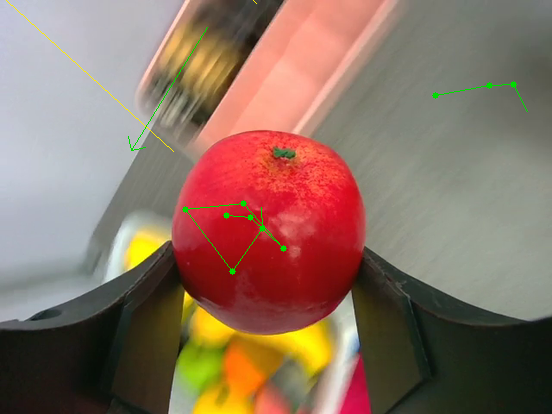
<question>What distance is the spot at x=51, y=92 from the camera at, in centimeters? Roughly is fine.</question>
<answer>About 41 centimetres.</answer>
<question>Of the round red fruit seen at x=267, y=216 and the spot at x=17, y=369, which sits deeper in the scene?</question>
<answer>The round red fruit seen at x=267, y=216.</answer>
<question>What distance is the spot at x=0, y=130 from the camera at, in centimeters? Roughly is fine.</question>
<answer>About 39 centimetres.</answer>
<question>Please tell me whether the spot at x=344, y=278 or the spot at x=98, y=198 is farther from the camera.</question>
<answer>The spot at x=98, y=198.</answer>
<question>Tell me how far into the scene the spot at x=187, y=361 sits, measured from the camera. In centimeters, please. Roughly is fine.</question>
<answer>About 46 centimetres.</answer>
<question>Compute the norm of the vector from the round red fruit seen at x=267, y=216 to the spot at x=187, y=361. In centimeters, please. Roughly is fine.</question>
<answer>About 43 centimetres.</answer>
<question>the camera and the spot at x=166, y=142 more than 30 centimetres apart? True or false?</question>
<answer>True.</answer>
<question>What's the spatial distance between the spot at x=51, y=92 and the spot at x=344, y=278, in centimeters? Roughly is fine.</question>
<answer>About 45 centimetres.</answer>
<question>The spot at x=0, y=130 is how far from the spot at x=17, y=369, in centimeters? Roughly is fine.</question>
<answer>About 46 centimetres.</answer>
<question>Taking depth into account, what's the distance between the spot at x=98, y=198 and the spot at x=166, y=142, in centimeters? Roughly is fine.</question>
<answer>About 17 centimetres.</answer>
